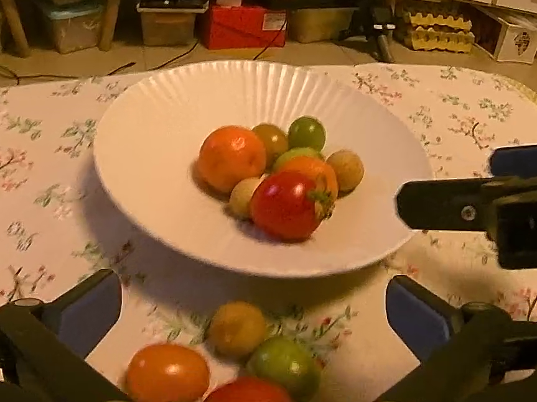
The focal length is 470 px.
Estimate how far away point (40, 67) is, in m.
1.073
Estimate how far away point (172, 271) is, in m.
0.247
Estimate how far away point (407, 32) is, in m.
1.388
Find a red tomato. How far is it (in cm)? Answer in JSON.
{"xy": [248, 390], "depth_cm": 16.7}
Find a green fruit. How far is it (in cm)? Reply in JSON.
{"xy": [283, 362], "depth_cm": 18.9}
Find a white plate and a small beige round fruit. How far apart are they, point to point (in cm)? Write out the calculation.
White plate: at (148, 138), depth ≈ 29.2 cm
Small beige round fruit: at (345, 163), depth ≈ 27.8 cm
Gap in the image plane ≈ 12.4 cm
Depth gap = 29.2 - 27.8 = 1.4 cm
Distance = sqrt(gap in the image plane^2 + depth gap^2) = sqrt(12.4^2 + 1.4^2) = 12.5 cm
